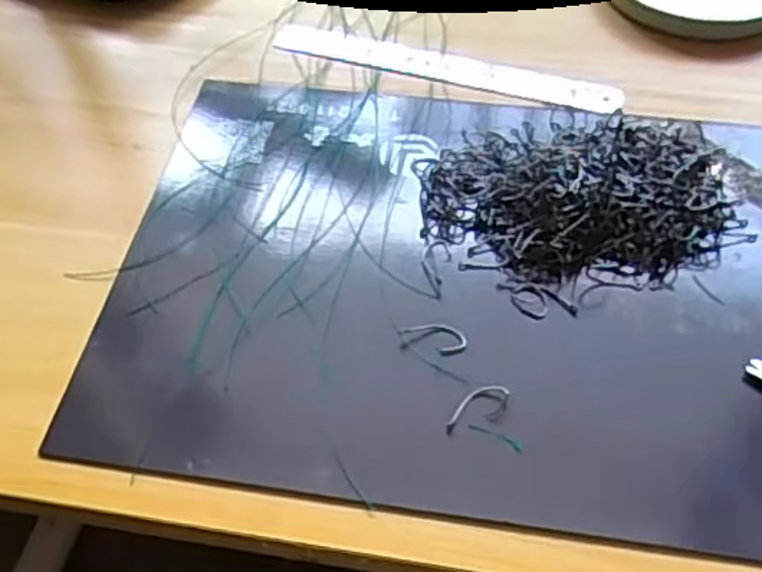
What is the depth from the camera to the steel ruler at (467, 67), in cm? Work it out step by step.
Opposite edges: (274, 36), (624, 104)
Actual span across the line of sight ≈ 17.6 cm
Apparent span = √((624 − 274)² + (104 − 36)²) = 357 px
Focal length ≈ 820 px
Depth = focal length × actual span / apparent span = 820 × 17.6 / 357 = 40.4 cm
